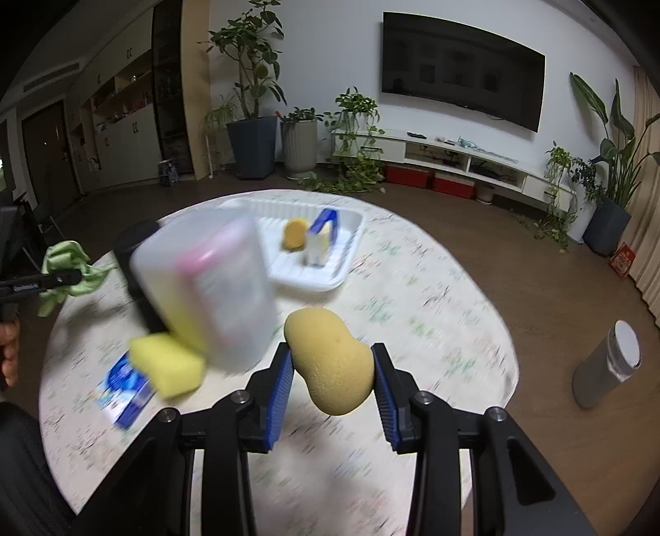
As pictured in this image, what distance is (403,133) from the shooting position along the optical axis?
1.615m

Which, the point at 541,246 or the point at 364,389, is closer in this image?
the point at 364,389

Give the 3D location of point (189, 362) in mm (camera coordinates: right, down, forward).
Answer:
(-128, 69, 197)

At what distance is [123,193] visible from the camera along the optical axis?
7.393 feet

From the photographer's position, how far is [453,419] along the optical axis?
0.201ft

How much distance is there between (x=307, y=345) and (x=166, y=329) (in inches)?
8.67

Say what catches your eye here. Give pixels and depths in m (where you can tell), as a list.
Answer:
- tabletop [412, 288]: 0.310 m
- yellow block sponge [169, 363]: 0.185 m
- white tray [330, 280]
- blue packet [123, 391]

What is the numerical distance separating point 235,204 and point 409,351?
0.405 metres

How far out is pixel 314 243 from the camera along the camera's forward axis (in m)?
0.314

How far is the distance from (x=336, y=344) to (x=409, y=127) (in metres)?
2.140

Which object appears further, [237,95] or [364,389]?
[237,95]

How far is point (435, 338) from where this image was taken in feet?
0.831

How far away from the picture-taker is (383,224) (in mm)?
432

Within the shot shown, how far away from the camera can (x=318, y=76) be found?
1.524 meters

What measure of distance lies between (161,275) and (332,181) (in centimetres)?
183.3

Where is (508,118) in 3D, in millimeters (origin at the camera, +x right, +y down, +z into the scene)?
(1414, -1340, 1295)

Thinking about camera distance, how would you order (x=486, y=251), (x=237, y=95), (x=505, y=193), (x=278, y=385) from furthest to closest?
1. (x=505, y=193)
2. (x=237, y=95)
3. (x=486, y=251)
4. (x=278, y=385)

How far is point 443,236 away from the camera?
1.319 meters
